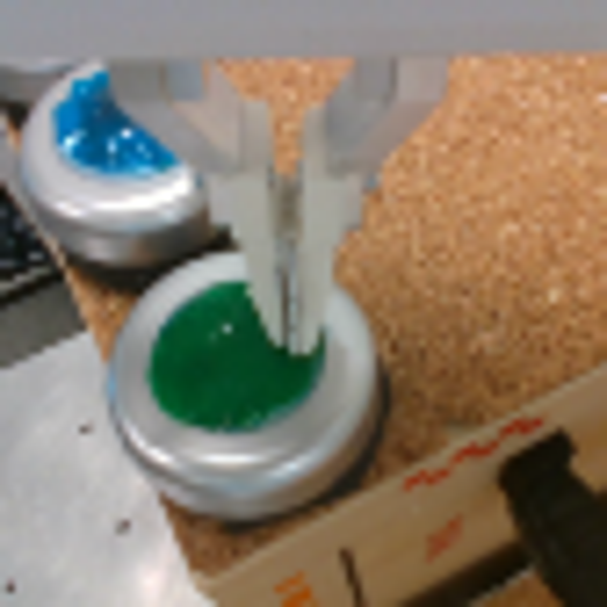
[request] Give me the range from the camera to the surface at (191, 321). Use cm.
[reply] About 18.0 centimetres
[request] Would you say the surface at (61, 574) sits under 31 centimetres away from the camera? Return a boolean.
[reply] False
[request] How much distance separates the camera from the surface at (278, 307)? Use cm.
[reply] About 23.8 centimetres
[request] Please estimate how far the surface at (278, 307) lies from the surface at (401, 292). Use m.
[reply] About 0.039 metres
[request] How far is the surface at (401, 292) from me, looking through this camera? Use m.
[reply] About 0.225 metres
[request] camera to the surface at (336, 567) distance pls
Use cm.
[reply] About 25.4 centimetres
